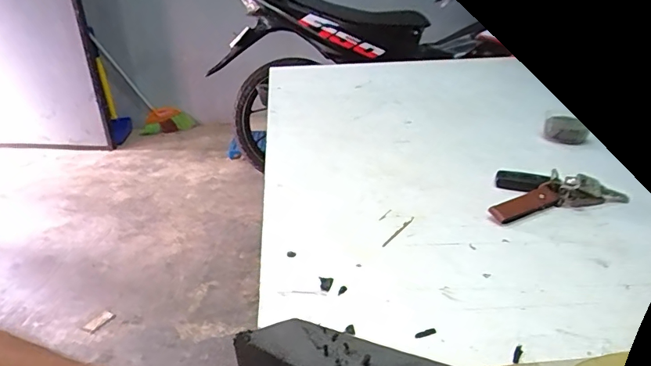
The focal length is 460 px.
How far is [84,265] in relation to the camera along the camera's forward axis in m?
1.662

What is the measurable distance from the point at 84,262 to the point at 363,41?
128.0 cm

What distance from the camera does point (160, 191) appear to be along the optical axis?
213.5cm

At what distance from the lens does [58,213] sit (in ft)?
6.595

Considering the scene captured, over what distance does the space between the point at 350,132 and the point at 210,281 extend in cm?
95.8

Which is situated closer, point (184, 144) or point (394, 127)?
point (394, 127)

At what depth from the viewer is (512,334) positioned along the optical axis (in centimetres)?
30.9

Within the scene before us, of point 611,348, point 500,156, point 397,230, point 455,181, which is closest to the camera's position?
point 611,348

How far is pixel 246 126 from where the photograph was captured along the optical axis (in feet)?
7.053

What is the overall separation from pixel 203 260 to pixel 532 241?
4.359 ft

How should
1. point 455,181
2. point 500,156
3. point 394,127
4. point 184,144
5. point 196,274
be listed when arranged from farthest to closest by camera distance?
point 184,144
point 196,274
point 394,127
point 500,156
point 455,181

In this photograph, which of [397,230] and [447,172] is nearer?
[397,230]

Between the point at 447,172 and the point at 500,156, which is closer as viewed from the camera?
the point at 447,172

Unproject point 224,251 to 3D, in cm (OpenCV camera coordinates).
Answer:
(-35.8, 24.2, 161.1)

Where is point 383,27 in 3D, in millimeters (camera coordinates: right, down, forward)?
(175, -472, 1384)

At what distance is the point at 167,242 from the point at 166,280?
25.2 cm

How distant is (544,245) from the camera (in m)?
0.399

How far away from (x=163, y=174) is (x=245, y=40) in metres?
0.801

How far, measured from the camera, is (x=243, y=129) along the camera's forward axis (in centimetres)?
217.0

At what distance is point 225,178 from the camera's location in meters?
2.182

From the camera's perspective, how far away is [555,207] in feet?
1.488

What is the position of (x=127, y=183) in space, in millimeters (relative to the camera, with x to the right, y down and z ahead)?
(-991, 2, 2286)

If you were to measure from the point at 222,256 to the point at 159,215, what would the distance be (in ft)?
1.613
